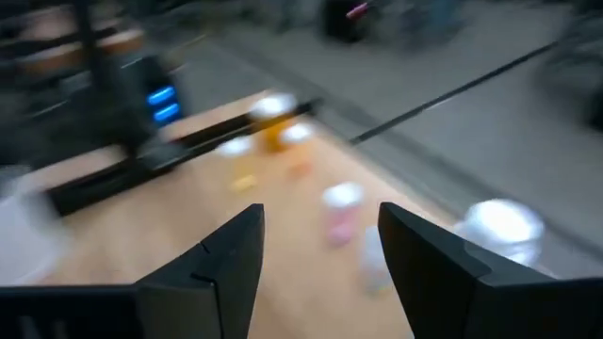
**Question:** Where along the depth axis is the point at (437, 115), counting from the camera?
**Answer:** about 2.27 metres

**Question:** Tell me how far into the scene the point at (481, 186) sits, measured from the camera.
**Answer:** about 1.69 metres

**Question:** What depth would a depth sensor at the camera report for the point at (587, 19)?
**Answer:** about 2.40 metres

**Question:** From the camera, how far is the point at (339, 128)?
**Answer:** about 2.21 metres

**Question:** What's the camera depth reading for the point at (529, 319)?
**Answer:** about 0.05 metres

**Question:** How far back from the lens is the point at (447, 310)?
**Answer:** about 0.07 metres

**Question:** Estimate how far from the lens the point at (146, 268) is.
**Answer:** about 0.46 metres

**Question:** Measure how far the point at (529, 319) and the point at (146, 268) are from each other.
**Answer:** about 0.51 metres

